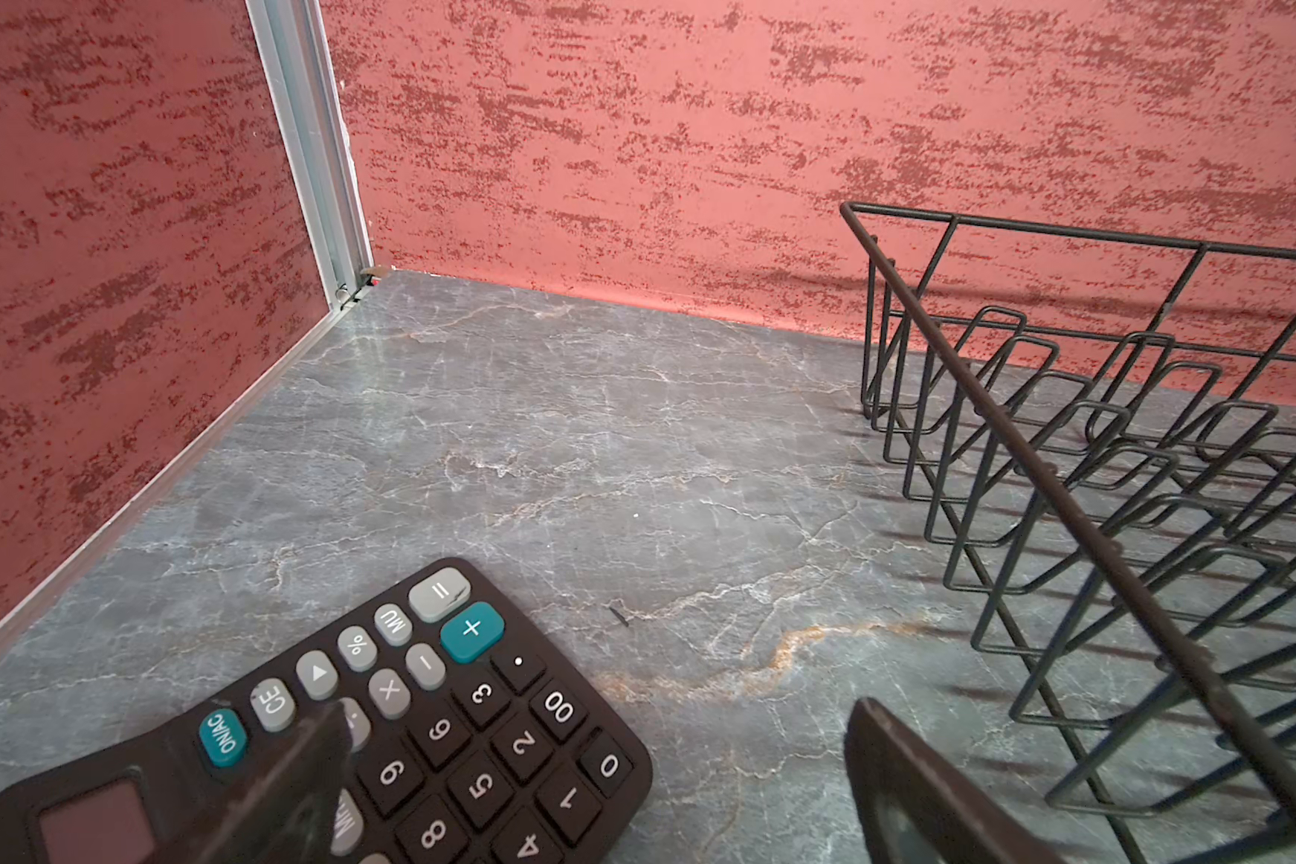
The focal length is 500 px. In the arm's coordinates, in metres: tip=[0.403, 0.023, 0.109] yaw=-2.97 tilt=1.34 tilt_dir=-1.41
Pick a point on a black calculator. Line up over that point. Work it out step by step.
Black calculator: at (429, 734)
Spot straight below the gripper: (570, 855)
Gap right in the image ~ -0.047 m
Gap up in the image ~ 0.028 m
Image right, in the arm's axes = (cos(yaw), sin(yaw)) = (cos(-2.97), sin(-2.97)) = (-0.985, -0.171)
Image up, in the arm's axes = (-sin(yaw), cos(yaw)) = (0.171, -0.985)
Move = gap right * image right + gap up * image up = -0.047 * (-0.985, -0.171) + 0.028 * (0.171, -0.985) = (0.051, -0.020) m
New position = tip + move = (0.403, 0.023) + (0.051, -0.020) = (0.454, 0.003) m
Length of the move = sqrt(0.051**2 + (-0.020)**2) = 0.055 m
Already lined up (within 0.02 m)? 0.055 >= 0.02, so no
